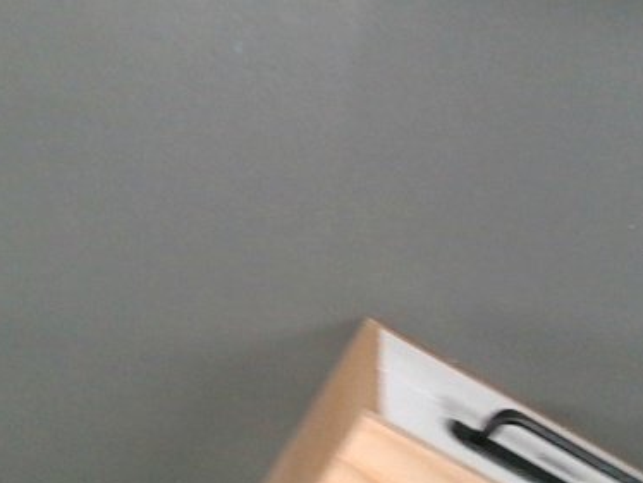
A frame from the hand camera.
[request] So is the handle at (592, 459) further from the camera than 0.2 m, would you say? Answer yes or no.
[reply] Yes.
